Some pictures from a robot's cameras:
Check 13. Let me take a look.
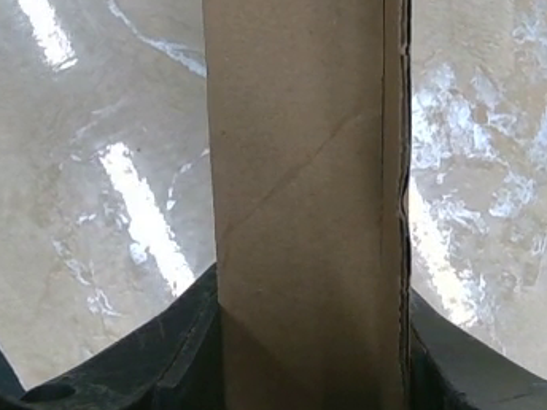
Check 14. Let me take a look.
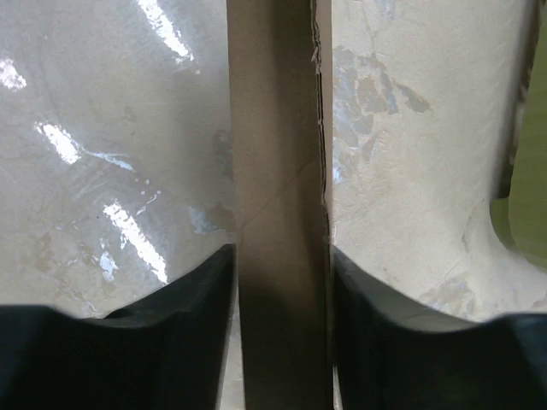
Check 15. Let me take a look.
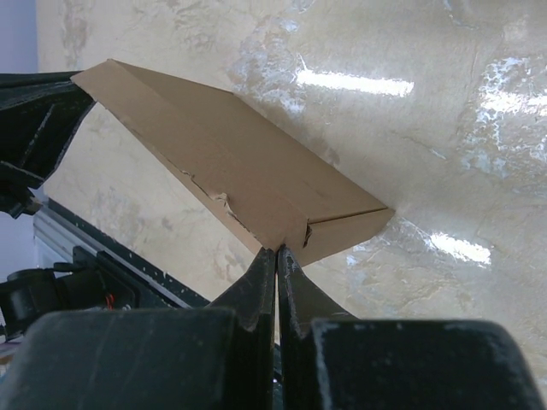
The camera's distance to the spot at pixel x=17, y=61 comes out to 61.0 cm.
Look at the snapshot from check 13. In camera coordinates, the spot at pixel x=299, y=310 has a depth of 11.2 cm.
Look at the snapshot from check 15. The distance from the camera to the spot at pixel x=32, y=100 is 20.6 cm.
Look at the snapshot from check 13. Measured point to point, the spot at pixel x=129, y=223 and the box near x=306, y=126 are 15.6 cm apart.
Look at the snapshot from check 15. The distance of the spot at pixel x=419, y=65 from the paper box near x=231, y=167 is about 15.9 cm.
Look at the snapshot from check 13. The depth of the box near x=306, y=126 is 10.6 cm.
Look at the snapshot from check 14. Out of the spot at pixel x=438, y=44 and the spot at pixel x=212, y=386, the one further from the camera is the spot at pixel x=438, y=44.
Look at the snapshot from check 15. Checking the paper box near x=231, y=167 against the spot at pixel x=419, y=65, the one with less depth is the paper box near x=231, y=167.
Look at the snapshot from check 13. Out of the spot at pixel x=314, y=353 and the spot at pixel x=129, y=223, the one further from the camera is the spot at pixel x=129, y=223.
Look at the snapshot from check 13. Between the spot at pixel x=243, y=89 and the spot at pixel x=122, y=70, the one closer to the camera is the spot at pixel x=243, y=89.
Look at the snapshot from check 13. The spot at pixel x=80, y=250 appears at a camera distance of 24.9 cm.
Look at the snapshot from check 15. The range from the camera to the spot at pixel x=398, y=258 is 26.7 cm.
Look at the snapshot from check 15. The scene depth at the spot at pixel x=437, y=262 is 25.1 cm.
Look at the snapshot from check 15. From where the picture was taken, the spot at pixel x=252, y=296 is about 8.6 cm away.
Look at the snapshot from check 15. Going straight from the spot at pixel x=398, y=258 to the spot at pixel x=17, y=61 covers 74.0 cm.
